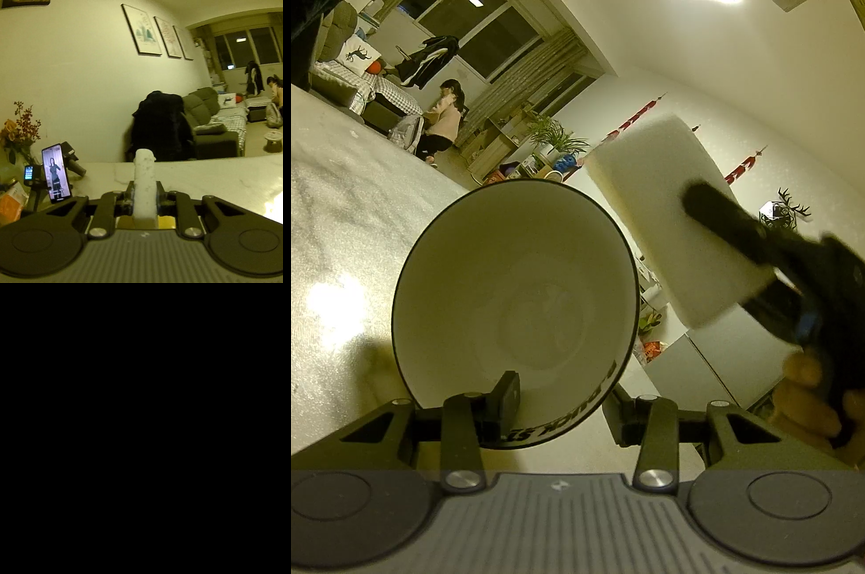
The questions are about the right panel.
Of the two, the surface at (558, 69) and the marble table at (303, 220), which is closest to the camera?
=> marble table at (303, 220)
Of the two, the white bowl at (515, 282) and the surface at (771, 171), which is closest to the camera?
=> white bowl at (515, 282)
Of the two, the surface at (669, 335) and the surface at (423, 93), which is closest to the camera?
=> surface at (669, 335)
Of the two, the surface at (747, 368) and the surface at (305, 359), which is closest to the camera?
=> surface at (305, 359)
How far from the camera would you say the surface at (313, 170) is? Report lengths in m.
=> 0.2
Let me check the distance from the white bowl at (515, 282) to the surface at (771, 171). Report lengths in m.
=> 2.9
Give me the direct distance from the marble table at (303, 220) to the surface at (747, 368). Report lengths in m.
=> 1.9
Give me the direct distance from the surface at (423, 93) to the surface at (558, 69). Report lengths in m.
=> 1.9
